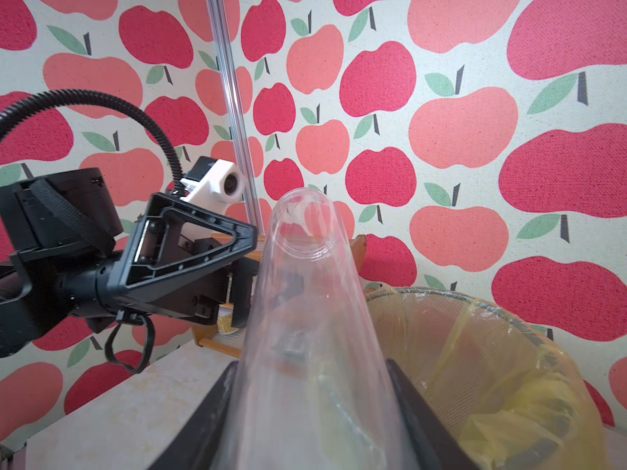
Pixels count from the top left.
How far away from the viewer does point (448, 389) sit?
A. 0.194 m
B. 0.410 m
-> B
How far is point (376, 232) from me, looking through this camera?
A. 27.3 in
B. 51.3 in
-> A
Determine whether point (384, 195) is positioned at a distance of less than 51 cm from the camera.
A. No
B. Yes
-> A
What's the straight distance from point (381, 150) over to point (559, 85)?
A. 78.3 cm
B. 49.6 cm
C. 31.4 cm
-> C
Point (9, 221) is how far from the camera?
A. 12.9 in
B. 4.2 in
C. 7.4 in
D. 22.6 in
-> C
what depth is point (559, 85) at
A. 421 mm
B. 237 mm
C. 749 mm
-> A
